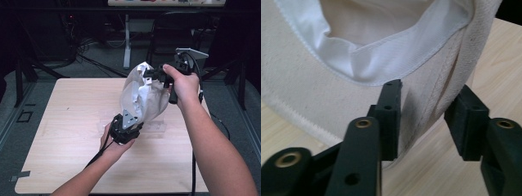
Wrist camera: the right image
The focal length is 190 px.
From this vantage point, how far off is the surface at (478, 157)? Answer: 82 millimeters.
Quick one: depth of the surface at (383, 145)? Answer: 83 millimeters.
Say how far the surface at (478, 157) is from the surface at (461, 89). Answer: 33 millimeters.
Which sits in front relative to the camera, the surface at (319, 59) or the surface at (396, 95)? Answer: The surface at (396, 95).
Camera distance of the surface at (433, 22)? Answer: 108 millimeters.
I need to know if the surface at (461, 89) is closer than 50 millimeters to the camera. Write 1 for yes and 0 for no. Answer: 0
